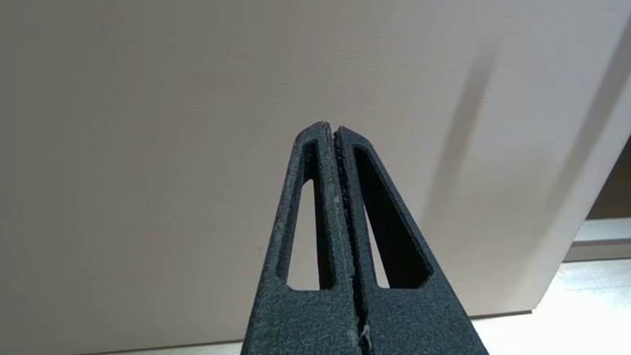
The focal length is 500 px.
Is the spot at x=210, y=272 out past 2000 mm from the camera?

no

Is the spot at x=102, y=253 farther from the camera than the spot at x=246, y=69, or is it the other way around?

That would be the spot at x=102, y=253.

How far into the scene is the spot at x=253, y=82, counting from the camera?

Close to 520 mm.

Depth estimate for the spot at x=510, y=91, please.

The spot at x=510, y=91 sits about 579 mm away.

Work out whether the spot at x=328, y=36 or the spot at x=518, y=118 is the more distant one.

The spot at x=518, y=118, it's more distant.

Based on this photo, what's the distance between the spot at x=210, y=272 and the spot at x=102, y=253?

That's roughly 154 mm.

